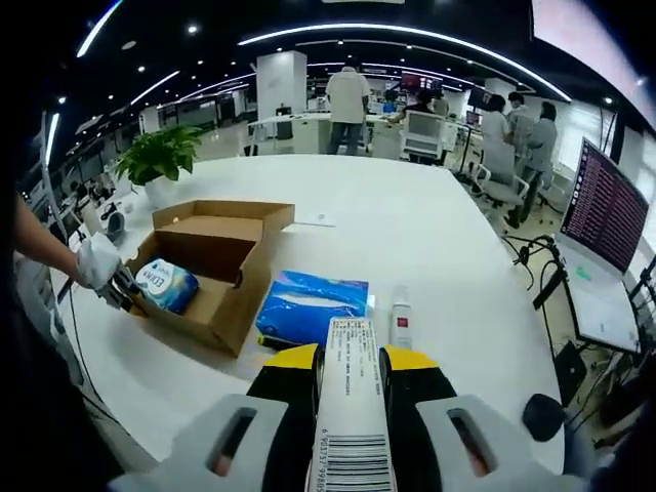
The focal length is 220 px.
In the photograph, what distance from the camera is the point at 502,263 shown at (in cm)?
41.4

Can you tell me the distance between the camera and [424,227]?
51.4cm

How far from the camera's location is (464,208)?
61.2 cm

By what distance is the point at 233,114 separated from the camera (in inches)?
179.18

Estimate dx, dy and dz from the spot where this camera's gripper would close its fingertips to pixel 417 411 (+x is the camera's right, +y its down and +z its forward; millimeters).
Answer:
(13, -1, -72)

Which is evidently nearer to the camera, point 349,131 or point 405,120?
point 405,120

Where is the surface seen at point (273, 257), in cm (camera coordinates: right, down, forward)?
(-14.2, 1.4, 41.3)

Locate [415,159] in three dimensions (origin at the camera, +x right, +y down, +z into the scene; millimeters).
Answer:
(909, -1174, 2504)

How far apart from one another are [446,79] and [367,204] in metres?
6.113

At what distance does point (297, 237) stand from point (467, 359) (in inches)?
15.87

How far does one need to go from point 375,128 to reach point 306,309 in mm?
3014

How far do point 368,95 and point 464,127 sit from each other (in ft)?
5.626

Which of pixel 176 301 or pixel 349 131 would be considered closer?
pixel 176 301

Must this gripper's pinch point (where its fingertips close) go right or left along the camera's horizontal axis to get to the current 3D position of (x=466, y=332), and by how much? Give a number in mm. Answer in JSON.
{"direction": "right", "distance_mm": 184}

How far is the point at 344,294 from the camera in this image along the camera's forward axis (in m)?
0.271

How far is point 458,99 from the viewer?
4.059 meters

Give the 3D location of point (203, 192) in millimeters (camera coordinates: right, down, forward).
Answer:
(-543, -225, 680)

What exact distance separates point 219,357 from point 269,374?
0.823ft

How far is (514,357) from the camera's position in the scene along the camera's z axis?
0.787ft

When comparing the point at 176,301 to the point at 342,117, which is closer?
the point at 176,301

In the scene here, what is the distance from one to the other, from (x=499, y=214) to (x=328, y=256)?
2547 millimetres

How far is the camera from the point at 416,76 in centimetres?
223.5

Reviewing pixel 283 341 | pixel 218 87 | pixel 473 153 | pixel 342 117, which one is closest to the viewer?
pixel 283 341

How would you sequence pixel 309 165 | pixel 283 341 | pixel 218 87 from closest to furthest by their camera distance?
pixel 283 341
pixel 309 165
pixel 218 87

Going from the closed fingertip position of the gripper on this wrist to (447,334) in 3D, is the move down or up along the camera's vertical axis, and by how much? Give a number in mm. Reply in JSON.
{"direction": "down", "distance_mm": 74}

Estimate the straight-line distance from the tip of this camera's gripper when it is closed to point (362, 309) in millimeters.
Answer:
130

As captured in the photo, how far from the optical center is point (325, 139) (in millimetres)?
2967
